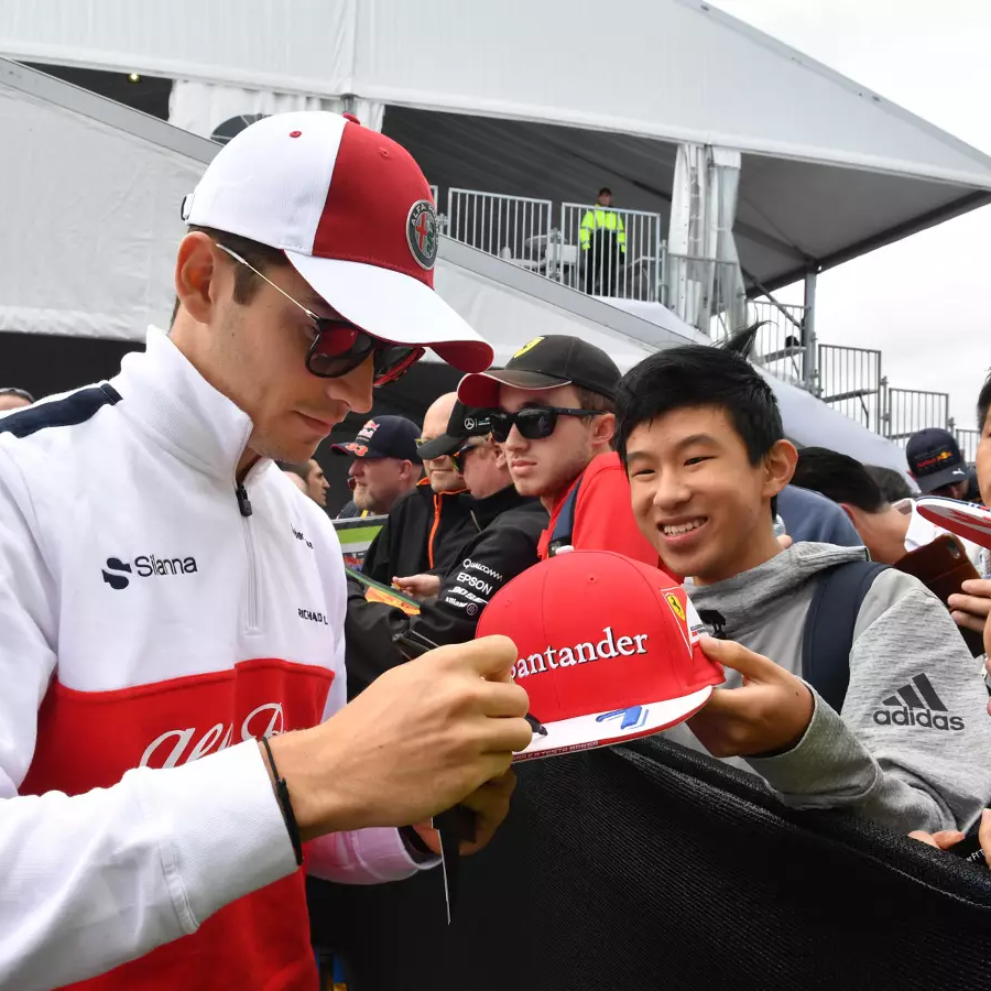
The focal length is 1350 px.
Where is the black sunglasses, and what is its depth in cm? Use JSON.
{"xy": [342, 342], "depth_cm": 99.3}
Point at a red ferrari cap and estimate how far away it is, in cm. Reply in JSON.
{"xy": [600, 650], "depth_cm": 91.0}
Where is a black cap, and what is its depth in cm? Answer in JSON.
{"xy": [545, 370], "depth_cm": 188.4}
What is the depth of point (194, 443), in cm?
101.8
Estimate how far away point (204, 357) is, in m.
1.037
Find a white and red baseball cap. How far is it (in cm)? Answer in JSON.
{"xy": [341, 225], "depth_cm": 99.0}
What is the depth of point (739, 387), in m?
1.353
